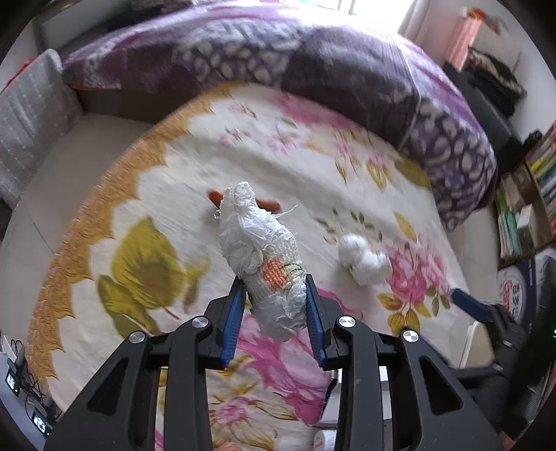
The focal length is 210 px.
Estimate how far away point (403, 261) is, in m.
0.236
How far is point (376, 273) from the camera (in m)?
0.193
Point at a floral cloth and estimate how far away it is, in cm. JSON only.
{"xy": [138, 260], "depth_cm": 20.4}
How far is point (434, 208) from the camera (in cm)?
29.5
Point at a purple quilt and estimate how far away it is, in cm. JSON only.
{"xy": [377, 78], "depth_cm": 28.9}
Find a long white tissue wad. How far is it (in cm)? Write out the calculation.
Location: (259, 248)
Opposite edges: (236, 275), (296, 244)
Apparent size = √((296 - 236)² + (275 - 244)²) = 68 px
Physical size ≈ 3.6 cm
Depth = focal length × physical size / apparent size = 210 × 3.6 / 68 = 11.1 cm
